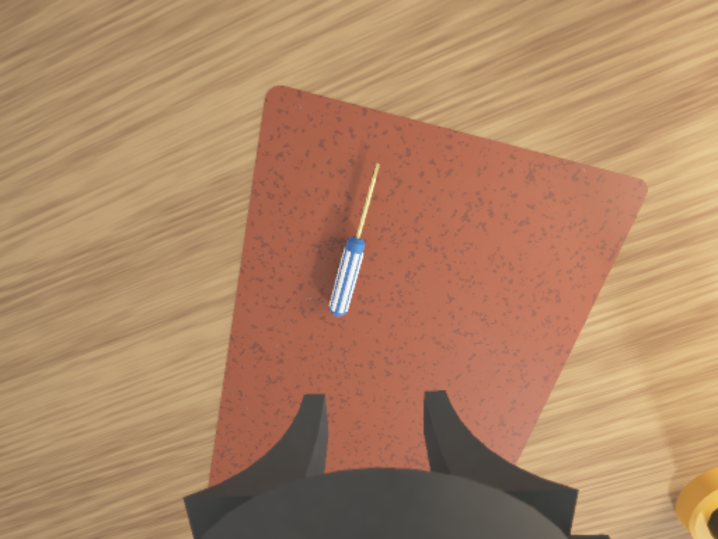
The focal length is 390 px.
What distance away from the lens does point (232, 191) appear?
286 millimetres

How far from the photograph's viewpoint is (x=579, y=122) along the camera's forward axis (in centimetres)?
27.0

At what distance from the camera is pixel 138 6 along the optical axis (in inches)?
9.73

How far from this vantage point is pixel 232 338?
32.7 cm

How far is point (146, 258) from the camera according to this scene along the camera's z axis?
0.997ft

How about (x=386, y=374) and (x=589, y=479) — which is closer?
(x=386, y=374)

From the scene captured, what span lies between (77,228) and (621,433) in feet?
1.61

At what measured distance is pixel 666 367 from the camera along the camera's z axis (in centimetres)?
33.5

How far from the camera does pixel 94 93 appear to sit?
0.26 meters

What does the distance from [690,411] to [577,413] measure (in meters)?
0.10

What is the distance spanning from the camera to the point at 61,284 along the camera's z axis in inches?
12.25

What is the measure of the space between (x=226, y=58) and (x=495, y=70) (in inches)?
6.98

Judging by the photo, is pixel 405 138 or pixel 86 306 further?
pixel 86 306

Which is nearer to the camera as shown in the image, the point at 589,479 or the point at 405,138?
the point at 405,138

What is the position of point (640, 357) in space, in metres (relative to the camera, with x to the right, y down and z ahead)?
(0.238, 0.074, 0.332)

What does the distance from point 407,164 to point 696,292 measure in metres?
0.25

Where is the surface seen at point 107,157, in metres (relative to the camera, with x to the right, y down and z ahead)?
(-0.179, -0.079, 0.278)
